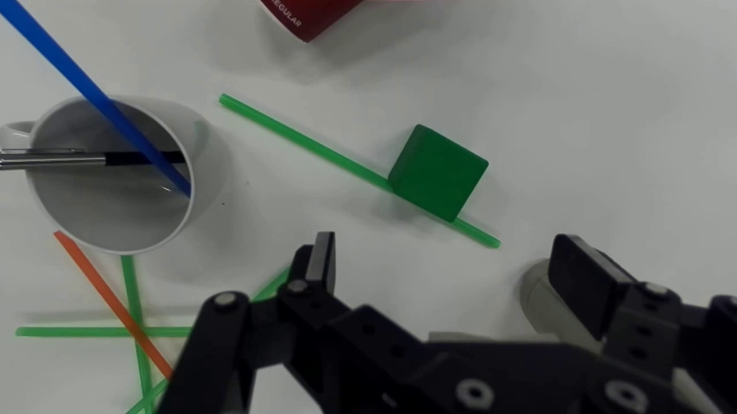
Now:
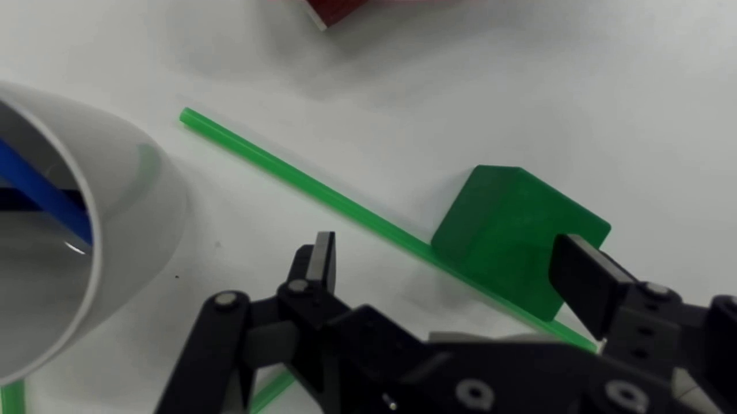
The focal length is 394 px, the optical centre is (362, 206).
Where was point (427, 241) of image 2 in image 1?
[385, 176]
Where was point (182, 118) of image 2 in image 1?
[220, 101]
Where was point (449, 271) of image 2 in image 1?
[401, 196]
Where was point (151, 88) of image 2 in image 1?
[198, 81]
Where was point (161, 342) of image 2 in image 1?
[217, 246]
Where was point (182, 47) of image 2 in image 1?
[216, 53]
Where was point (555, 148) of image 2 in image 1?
[471, 110]
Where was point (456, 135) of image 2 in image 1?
[402, 104]
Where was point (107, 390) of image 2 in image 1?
[186, 276]
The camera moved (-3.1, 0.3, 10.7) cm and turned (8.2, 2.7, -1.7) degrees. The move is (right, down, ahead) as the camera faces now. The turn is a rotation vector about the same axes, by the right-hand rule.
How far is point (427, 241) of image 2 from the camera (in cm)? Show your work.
Match in image 1: (385, 176)
Lens distortion: small
Without the rotation = (385, 176) rotated by (-8.2, -2.7, 1.7) degrees = (366, 233)
Parallax in x = 366 − 427 = -61 px
Pixels from centre = 366 − 362 = 4 px
Depth = (focal length × move right − pixels from centre × move ahead) ÷ parallax = (394 × (-3.1) − 4 × 10.7) ÷ (-61) = (-1221.4 − 42.8) ÷ (-61) = -1264.2 ÷ (-61) = 20.7 cm
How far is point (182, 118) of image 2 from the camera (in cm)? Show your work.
Match in image 1: (220, 101)
Lens distortion: small
Without the rotation = (220, 101) rotated by (-8.2, -2.7, 1.7) degrees = (205, 154)
Parallax in y = 154 − 118 = 36 px
Pixels from centre = 154 − 206 = -52 px
Depth = (focal length × move down − pixels from centre × move ahead) ÷ parallax = (394 × 0.3 − (-52) × 10.7) ÷ 36 = (118.2 − (-556.4)) ÷ 36 = 674.6 ÷ 36 = 18.7 cm
